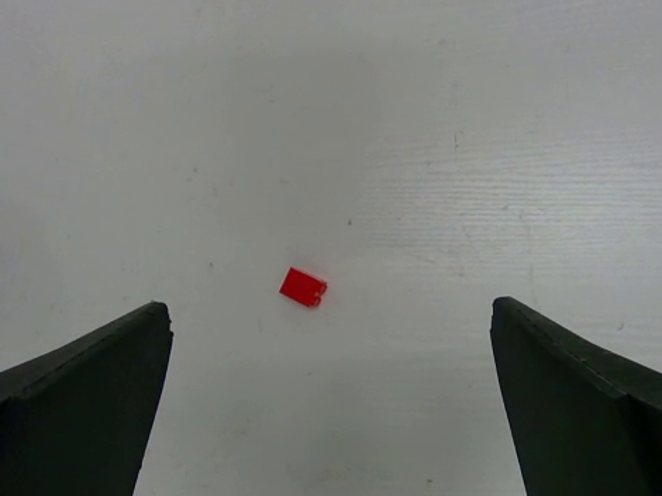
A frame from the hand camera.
Prompt: Approach-axis distance from fingertips to the small red lego located at <300, 286>, please. (in millimeters) Return JSON.
Response: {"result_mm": 98}

Prompt: Left or right of the claw is the small red lego located at <300, 286>? Return JSON.
Response: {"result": "left"}

